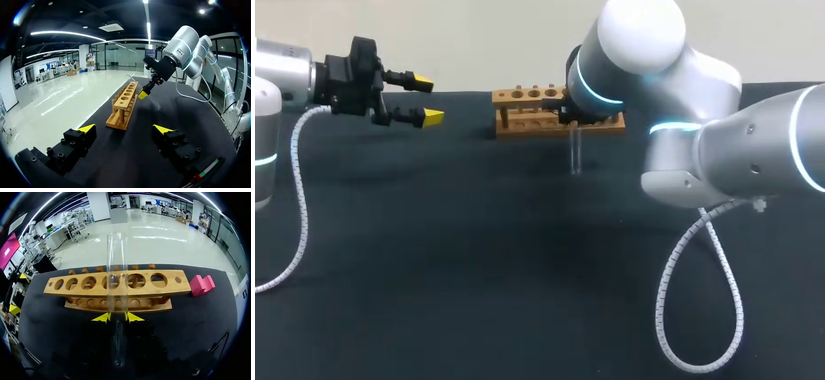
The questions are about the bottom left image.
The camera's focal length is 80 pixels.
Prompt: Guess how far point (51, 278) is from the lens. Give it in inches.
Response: 4.7 in or so.

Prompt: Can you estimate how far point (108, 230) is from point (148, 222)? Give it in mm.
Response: Around 1775 mm.

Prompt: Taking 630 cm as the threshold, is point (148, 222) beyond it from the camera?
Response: no

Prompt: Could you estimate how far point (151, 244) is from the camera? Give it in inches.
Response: About 66.8 in.

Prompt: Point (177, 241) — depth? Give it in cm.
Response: Around 174.6 cm.

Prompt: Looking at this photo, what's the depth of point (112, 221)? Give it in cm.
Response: Close to 276.0 cm.

